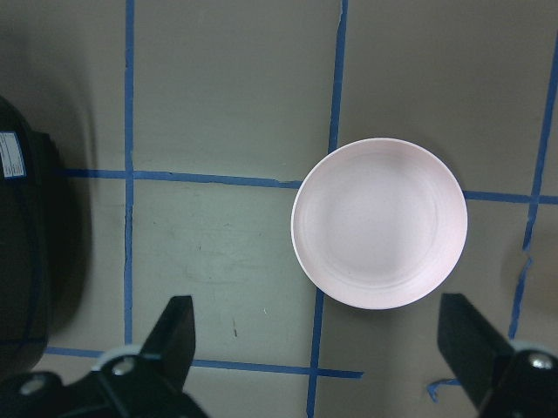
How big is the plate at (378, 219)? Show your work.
Actual span ≈ 19.4 cm
Edge pixels: (291, 223), (466, 223)
Apparent span = 466 − 291 = 175 px
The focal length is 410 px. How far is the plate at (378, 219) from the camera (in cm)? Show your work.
Depth = focal length × actual span / apparent span = 410 × 19.4 / 175 = 45.5 cm
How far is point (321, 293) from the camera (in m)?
0.497
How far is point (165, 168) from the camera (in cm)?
47.9
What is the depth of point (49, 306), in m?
0.457
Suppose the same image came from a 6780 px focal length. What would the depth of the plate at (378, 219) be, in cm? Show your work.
Depth = focal length × actual span / apparent span = 6780 × 19.4 / 175 = 751.6 cm
